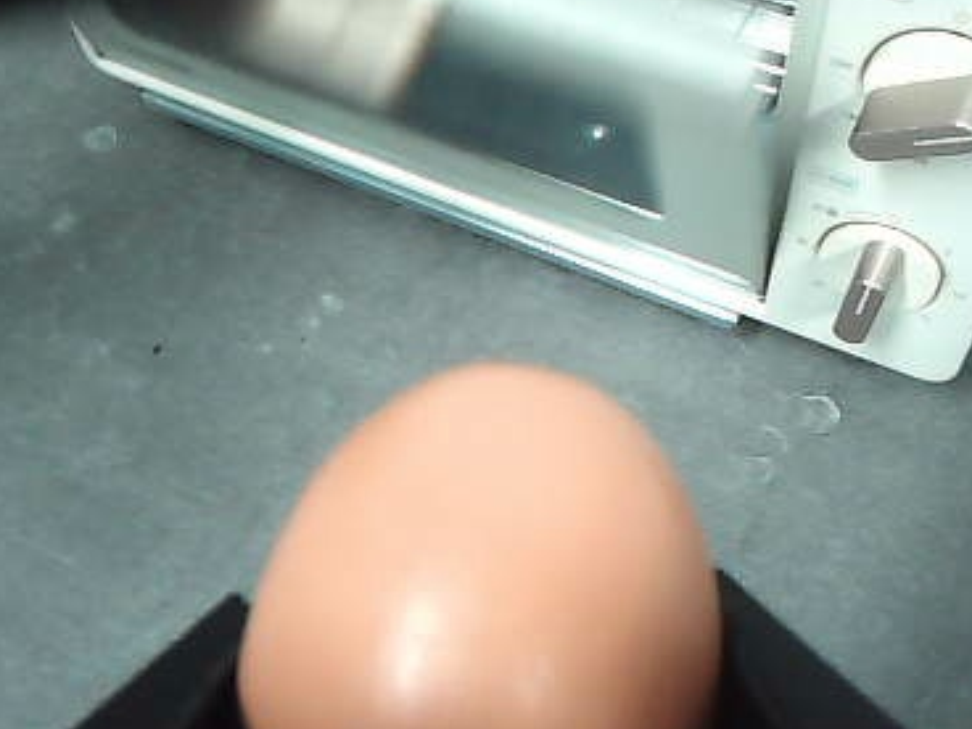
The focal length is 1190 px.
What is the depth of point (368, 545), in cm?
9.3
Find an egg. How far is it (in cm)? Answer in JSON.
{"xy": [482, 653], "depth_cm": 8.7}
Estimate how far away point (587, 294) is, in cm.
45.2
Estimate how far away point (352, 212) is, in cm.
48.4
